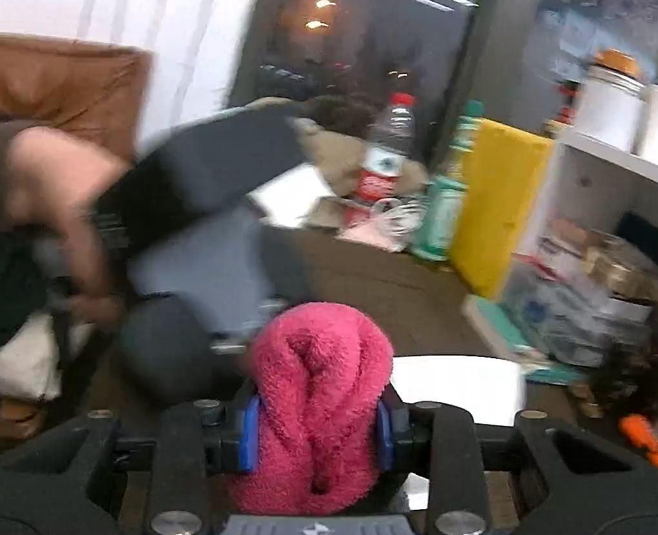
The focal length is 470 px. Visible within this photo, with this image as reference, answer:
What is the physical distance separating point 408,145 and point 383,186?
88mm

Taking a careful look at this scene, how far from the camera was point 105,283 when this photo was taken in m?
0.22

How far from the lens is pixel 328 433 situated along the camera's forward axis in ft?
0.36

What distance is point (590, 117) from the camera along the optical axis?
470 mm

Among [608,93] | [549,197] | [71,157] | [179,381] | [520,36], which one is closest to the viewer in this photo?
[179,381]

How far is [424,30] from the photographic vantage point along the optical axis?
1055 mm

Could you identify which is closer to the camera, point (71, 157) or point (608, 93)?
point (71, 157)

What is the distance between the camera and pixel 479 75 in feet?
3.60

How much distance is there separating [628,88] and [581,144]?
0.09 metres

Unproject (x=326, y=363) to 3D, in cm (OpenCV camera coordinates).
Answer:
(-0.1, 2.3, 11.6)

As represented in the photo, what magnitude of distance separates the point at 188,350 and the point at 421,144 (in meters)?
1.07

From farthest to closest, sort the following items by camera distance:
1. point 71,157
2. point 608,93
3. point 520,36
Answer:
point 520,36
point 608,93
point 71,157

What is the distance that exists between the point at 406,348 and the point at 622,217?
0.36m

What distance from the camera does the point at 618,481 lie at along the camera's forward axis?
58mm

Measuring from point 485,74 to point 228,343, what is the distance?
1.12 meters

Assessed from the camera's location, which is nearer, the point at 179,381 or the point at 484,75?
the point at 179,381

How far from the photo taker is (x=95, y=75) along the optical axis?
0.79 metres

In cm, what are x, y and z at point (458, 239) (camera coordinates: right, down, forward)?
(18.7, -4.1, 67.6)

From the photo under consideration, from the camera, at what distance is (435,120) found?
3.776ft

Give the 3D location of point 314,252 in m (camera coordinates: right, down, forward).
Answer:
(-0.017, -0.018, 0.578)

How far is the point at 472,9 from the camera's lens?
3.430ft

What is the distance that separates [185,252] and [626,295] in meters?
0.42

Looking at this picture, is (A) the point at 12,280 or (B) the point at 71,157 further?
(A) the point at 12,280
